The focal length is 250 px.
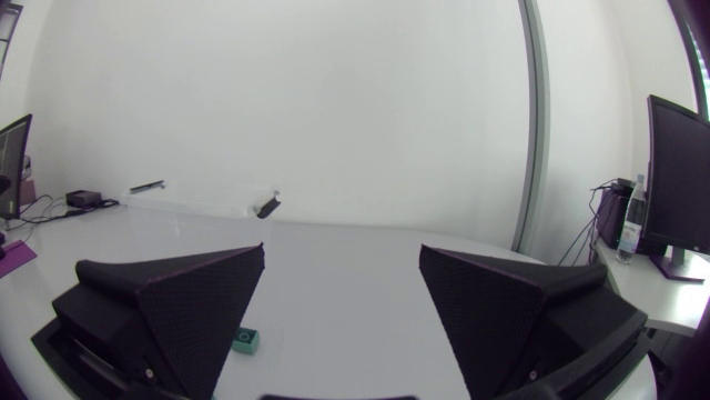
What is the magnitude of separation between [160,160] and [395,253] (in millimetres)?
886

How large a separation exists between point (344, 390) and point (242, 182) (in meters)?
0.710

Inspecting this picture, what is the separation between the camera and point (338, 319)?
356 millimetres

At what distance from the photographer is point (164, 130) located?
2.464ft

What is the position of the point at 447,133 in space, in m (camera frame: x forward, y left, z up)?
(0.775, -0.339, 0.176)

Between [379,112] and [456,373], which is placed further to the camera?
[379,112]

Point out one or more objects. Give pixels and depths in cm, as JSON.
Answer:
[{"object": "teal-looking brick", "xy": [245, 340], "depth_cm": 26.5}]

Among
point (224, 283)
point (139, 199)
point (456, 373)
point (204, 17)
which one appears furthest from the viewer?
point (204, 17)

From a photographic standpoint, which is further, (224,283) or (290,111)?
(290,111)

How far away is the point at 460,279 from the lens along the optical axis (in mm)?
70

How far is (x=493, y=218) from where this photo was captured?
83.1cm

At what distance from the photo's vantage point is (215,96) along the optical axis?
73.8 cm

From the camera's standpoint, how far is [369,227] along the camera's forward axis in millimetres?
807

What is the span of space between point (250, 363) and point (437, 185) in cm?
74.1

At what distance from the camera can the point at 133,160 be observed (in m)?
0.766

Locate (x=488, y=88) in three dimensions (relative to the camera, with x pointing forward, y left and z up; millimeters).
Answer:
(746, -511, 352)

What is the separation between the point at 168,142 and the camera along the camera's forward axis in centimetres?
76.0

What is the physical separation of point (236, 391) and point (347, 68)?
0.819 meters
